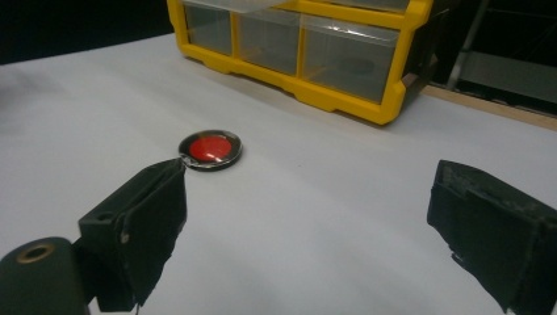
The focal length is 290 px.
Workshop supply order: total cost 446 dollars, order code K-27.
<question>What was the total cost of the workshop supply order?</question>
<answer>446 dollars</answer>
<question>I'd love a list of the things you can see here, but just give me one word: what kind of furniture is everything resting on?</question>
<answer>Table</answer>
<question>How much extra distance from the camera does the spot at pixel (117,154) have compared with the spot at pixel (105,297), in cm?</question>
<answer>Taking the spot at pixel (105,297) as the reference, the spot at pixel (117,154) is farther away by 21.9 cm.</answer>
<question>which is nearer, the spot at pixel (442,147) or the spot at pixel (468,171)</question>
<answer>Between the spot at pixel (442,147) and the spot at pixel (468,171), the one that comes first in depth is the spot at pixel (468,171).</answer>
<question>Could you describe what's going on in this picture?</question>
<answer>Two dark gripper fingers reach in from the sides over a white tabletop. A small round object with a red center and a dark, shiny rim lies on the table, and behind it stands a yellow-framed organizer with clear compartments. The background is mostly dark.</answer>
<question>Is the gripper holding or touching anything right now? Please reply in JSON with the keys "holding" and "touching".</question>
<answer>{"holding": null, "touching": null}</answer>
